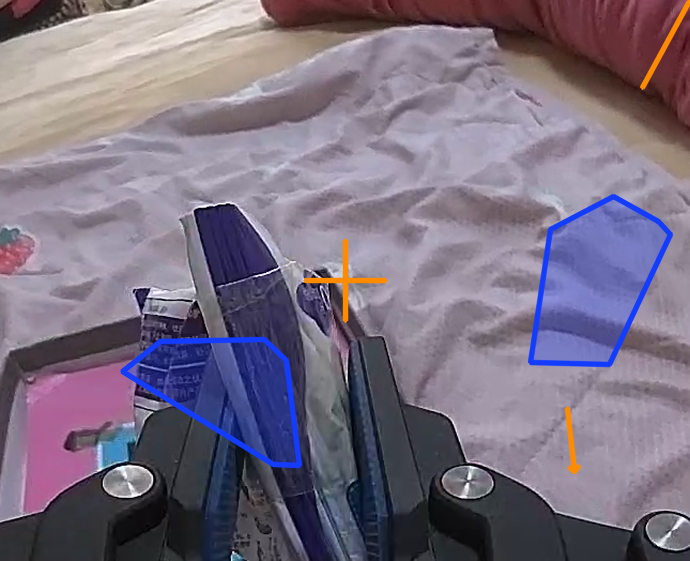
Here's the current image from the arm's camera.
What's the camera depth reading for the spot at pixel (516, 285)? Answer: 421 mm
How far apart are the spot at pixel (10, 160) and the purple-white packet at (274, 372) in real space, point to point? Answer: 856 mm
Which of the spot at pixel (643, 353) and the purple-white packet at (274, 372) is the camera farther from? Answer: the spot at pixel (643, 353)
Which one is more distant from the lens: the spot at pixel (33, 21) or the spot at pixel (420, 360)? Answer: the spot at pixel (33, 21)
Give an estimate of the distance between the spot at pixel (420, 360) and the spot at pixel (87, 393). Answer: 211 mm
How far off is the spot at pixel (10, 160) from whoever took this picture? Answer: 813 mm
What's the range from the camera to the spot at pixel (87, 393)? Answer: 401 mm
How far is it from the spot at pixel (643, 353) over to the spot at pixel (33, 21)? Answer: 2008 mm
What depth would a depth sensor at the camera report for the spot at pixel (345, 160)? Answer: 632 mm
